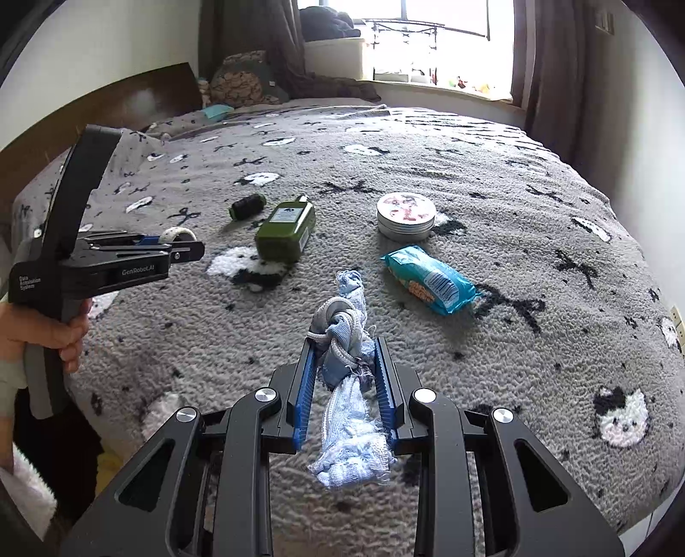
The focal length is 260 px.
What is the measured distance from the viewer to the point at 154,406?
15.7 centimetres

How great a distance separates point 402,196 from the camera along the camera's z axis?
0.995 ft

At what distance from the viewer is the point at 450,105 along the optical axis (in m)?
1.20

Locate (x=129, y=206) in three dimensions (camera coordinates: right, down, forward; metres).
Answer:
(-0.510, -0.181, 0.461)

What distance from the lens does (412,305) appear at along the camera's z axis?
218mm

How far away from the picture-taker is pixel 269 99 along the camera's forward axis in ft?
4.29

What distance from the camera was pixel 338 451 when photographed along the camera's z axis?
0.231 feet

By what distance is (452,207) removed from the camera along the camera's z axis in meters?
0.33

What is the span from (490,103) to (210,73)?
5.998ft

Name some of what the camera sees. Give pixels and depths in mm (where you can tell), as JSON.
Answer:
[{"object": "wooden headboard", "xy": [107, 107]}, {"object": "knotted pale blue rag", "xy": [342, 385], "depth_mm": 100}]

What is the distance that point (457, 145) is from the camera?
0.54 m

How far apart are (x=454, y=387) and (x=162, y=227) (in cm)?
45.4

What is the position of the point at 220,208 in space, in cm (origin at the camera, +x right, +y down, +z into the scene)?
(-19.4, -11.6, 37.9)

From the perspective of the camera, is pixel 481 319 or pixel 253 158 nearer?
pixel 481 319

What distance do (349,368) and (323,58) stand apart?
5.926ft

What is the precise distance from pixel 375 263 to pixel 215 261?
0.18 meters

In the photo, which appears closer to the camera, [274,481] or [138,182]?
[274,481]

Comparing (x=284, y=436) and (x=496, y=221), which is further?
(x=496, y=221)
